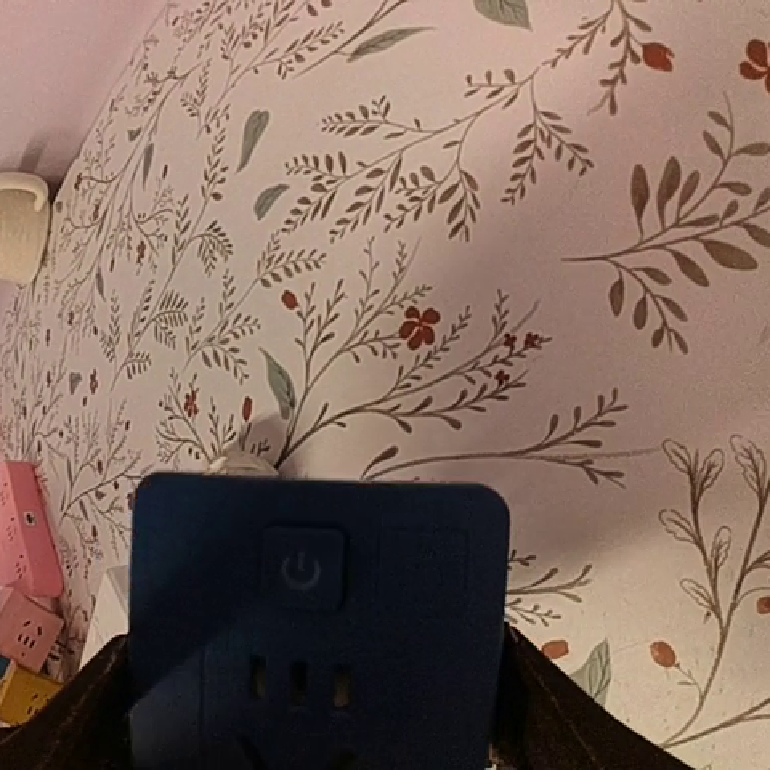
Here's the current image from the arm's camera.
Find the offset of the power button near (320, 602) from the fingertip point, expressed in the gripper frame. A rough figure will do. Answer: Right by 0 centimetres, up by 3 centimetres, back by 1 centimetre
